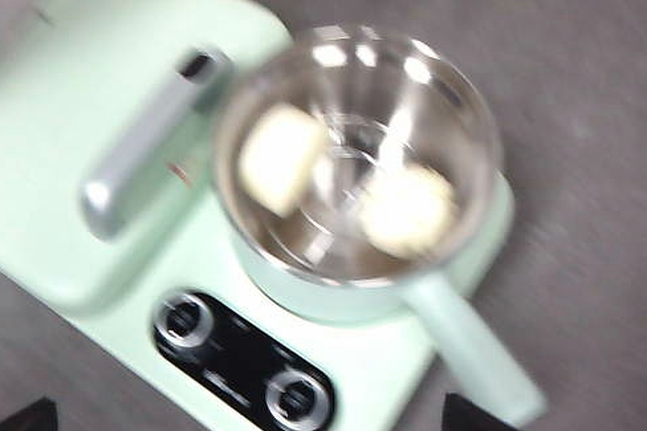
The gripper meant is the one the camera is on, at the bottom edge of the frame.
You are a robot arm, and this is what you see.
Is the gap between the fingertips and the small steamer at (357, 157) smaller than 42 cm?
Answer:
yes
